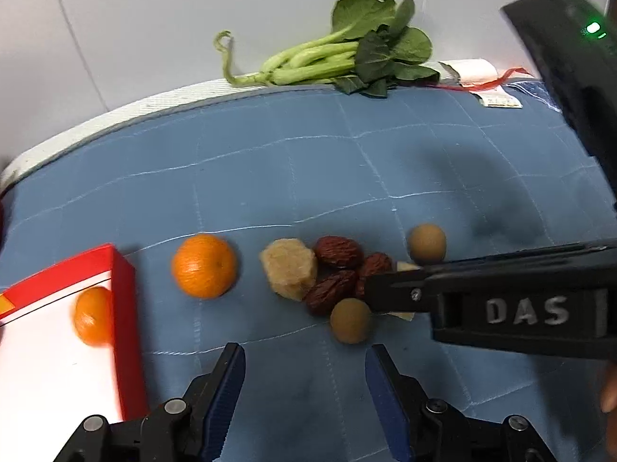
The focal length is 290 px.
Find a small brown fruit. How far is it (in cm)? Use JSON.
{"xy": [336, 251], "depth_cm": 15.8}
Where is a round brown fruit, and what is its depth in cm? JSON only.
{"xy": [349, 317], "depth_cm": 14.0}
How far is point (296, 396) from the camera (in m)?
0.135
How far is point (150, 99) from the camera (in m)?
0.250
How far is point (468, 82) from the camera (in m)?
0.248
